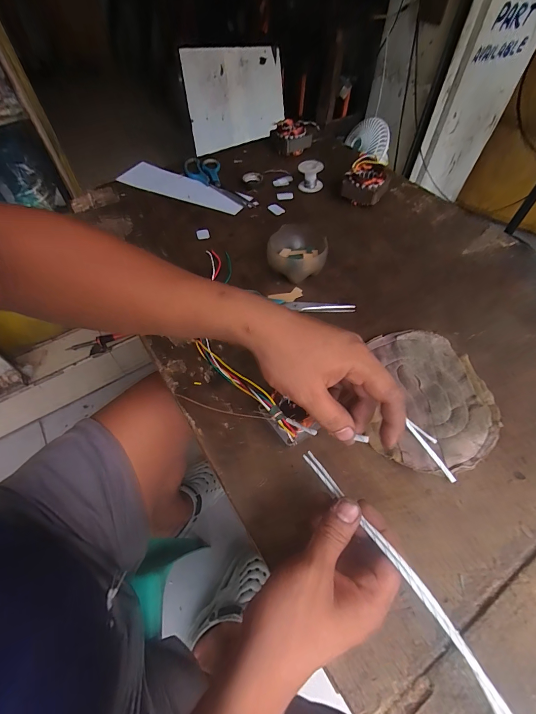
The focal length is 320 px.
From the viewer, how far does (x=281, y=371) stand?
0.820 ft

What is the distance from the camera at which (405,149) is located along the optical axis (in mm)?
1348

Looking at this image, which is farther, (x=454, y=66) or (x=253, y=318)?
(x=454, y=66)

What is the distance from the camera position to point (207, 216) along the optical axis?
2.063 ft

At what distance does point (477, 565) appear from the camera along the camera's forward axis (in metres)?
0.303

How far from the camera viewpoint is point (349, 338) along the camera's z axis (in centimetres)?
25.1

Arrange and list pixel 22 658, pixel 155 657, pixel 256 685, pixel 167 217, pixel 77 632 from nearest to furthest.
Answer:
pixel 256 685 → pixel 22 658 → pixel 77 632 → pixel 155 657 → pixel 167 217

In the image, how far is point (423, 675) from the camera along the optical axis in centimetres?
26.3

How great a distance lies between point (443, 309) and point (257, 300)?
35.3 cm

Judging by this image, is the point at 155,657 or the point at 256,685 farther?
the point at 155,657

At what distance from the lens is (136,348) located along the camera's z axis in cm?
108.5

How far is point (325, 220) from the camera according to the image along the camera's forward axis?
0.609m

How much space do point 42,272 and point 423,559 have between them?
0.418 meters

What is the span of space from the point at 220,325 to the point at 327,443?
0.197m

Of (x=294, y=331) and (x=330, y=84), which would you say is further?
(x=330, y=84)

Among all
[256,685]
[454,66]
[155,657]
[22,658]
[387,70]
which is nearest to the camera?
[256,685]

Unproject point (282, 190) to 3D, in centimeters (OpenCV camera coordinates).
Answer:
(3.1, -35.3, 68.2)

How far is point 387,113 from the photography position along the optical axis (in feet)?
4.395

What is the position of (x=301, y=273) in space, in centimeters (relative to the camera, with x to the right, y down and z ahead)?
(5.2, -12.9, 49.9)

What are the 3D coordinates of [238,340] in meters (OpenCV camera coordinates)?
(-0.024, -0.014, 0.266)

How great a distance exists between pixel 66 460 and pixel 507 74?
1.870 meters

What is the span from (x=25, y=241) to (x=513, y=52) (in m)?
1.724

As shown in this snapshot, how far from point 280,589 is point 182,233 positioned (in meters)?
0.572
